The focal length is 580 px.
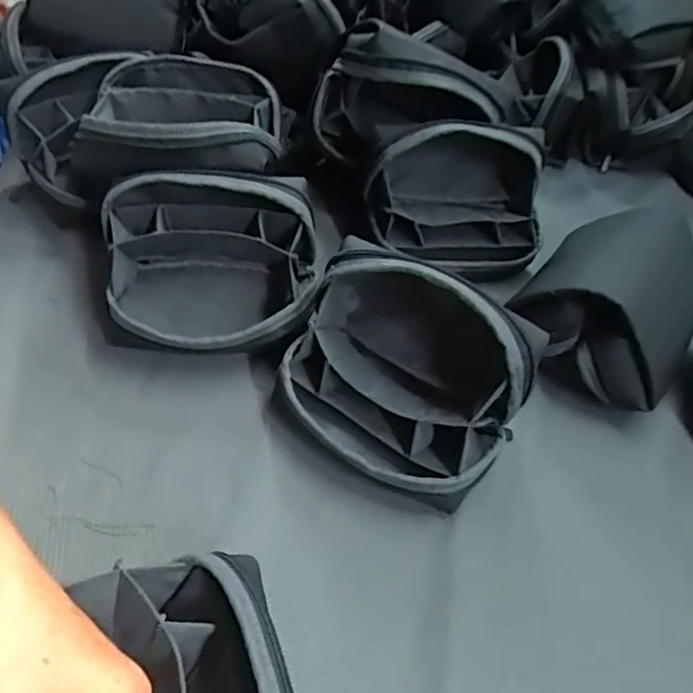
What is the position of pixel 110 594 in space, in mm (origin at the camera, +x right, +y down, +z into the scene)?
(-108, 113, 265)

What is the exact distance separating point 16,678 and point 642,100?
805mm

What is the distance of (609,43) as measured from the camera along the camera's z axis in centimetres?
72.5

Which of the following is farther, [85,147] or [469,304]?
[85,147]

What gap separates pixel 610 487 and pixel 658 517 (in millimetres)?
36

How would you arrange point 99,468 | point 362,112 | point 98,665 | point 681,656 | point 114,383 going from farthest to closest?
point 362,112, point 114,383, point 99,468, point 681,656, point 98,665

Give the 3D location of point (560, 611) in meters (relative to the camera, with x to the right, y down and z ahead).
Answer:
(0.135, 0.167, 0.367)

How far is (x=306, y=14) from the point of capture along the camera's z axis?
2.021ft

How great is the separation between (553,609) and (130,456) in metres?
0.305

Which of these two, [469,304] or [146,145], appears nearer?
[469,304]

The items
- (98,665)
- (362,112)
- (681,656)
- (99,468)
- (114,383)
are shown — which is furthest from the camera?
(362,112)

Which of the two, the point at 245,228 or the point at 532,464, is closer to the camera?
the point at 532,464

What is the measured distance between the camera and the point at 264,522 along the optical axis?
394 millimetres

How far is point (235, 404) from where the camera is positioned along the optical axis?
460mm

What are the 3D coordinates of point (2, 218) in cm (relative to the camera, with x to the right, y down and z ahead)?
(-36.1, -13.4, 60.9)

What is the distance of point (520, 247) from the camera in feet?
1.862

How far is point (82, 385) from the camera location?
46.5cm

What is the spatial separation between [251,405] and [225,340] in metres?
0.056

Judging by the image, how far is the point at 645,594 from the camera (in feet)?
1.230

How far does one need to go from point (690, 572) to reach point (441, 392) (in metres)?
0.203

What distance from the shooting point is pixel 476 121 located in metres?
0.497

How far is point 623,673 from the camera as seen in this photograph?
341 mm

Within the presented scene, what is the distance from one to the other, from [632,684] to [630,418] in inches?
7.95
